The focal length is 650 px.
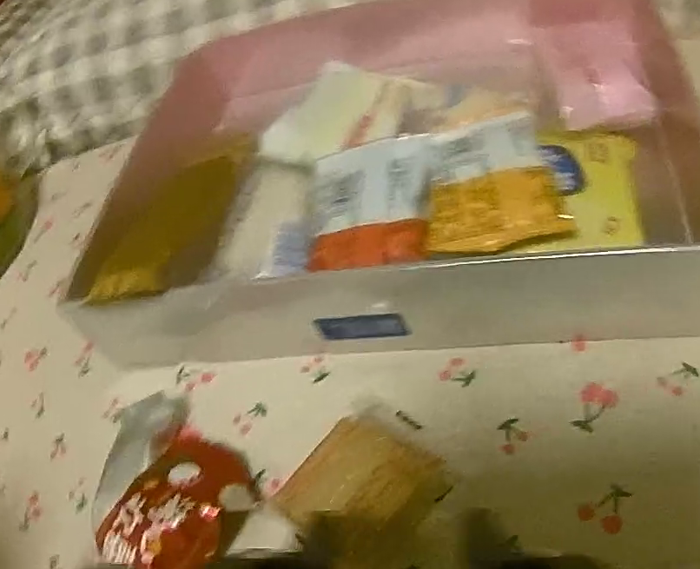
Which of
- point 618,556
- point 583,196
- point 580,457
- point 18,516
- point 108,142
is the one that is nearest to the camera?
point 618,556

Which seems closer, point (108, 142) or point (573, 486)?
point (573, 486)

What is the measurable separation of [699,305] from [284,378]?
14.9 centimetres

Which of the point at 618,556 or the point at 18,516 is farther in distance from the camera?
the point at 18,516

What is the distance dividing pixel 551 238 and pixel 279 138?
0.134m

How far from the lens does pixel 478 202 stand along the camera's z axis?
0.214m

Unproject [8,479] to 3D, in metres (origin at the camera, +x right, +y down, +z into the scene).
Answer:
(-0.163, 0.085, 0.264)

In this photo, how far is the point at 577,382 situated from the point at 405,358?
0.062 meters

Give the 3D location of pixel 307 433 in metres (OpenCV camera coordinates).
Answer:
(-0.015, 0.051, 0.221)

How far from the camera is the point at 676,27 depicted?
306 mm

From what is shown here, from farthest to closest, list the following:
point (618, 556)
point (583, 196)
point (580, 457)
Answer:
point (583, 196) → point (580, 457) → point (618, 556)

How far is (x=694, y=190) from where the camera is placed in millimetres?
213

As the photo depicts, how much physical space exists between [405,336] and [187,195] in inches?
4.38

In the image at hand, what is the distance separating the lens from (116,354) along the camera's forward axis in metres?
0.268

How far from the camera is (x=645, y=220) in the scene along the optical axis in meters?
0.232

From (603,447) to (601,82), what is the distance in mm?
152

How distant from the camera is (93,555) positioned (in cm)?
22.2

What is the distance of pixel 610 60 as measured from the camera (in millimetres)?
256

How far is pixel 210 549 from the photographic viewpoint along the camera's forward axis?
0.188 m

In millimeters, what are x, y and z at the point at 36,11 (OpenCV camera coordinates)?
(-347, -309, 610)

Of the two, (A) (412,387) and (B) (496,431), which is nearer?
(B) (496,431)

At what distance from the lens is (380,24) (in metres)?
0.335

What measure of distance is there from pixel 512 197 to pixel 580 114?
6.5 cm
